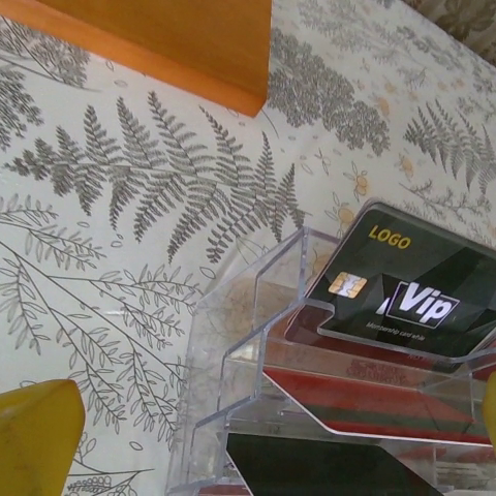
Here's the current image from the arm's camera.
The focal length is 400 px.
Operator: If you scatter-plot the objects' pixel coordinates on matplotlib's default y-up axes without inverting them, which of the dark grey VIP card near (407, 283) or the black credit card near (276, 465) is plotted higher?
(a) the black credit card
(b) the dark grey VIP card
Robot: a
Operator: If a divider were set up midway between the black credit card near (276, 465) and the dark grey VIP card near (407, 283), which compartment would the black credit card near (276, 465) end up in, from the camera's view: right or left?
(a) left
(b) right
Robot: a
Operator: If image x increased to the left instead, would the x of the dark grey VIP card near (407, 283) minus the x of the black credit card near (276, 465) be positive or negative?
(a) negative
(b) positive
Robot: a
